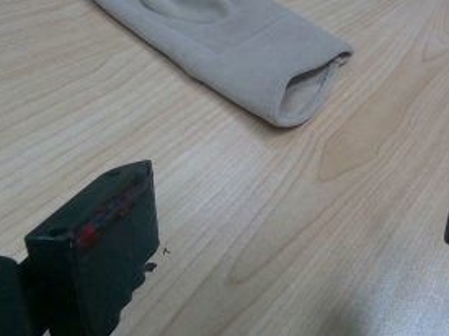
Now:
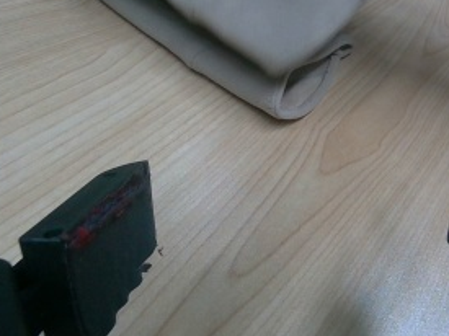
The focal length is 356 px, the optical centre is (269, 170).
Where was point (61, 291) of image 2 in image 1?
on the gripper
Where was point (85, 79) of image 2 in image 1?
[87, 87]
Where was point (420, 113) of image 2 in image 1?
[418, 119]
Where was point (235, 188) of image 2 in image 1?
[235, 195]
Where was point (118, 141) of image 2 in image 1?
[119, 149]
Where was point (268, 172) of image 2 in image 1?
[267, 179]
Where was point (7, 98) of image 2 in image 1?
[11, 107]
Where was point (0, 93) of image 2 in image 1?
[5, 103]
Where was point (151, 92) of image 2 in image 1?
[151, 100]
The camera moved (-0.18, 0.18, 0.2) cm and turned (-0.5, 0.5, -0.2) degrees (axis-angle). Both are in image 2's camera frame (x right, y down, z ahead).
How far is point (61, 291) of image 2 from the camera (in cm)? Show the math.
In image 1: it moves with the camera, so can't triangulate
Depth ≈ 6.1 cm
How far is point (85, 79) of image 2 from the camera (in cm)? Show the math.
In image 1: (87, 87)
Lens distortion: small
With the camera's turn undone = (87, 87) rotated by (0.5, -0.5, 0.2) degrees = (83, 83)
Disparity in y = 83 − 79 = 4 px, too small to triangulate
Depth ≈ 17.1 cm
